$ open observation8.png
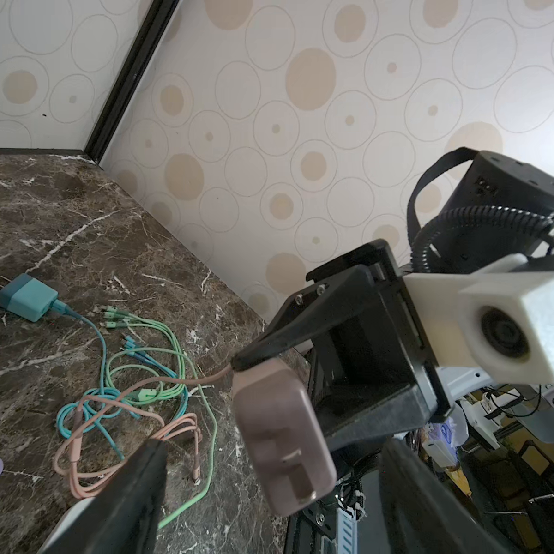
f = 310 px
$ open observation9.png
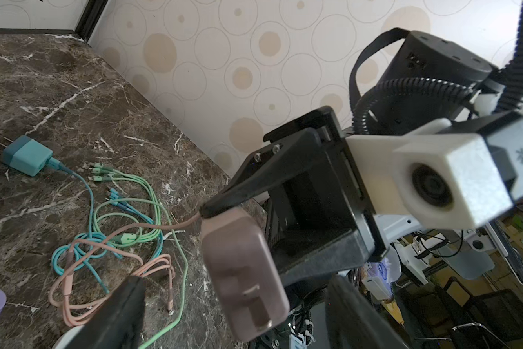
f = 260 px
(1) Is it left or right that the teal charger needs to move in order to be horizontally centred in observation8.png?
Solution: right
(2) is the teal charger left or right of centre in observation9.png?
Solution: left
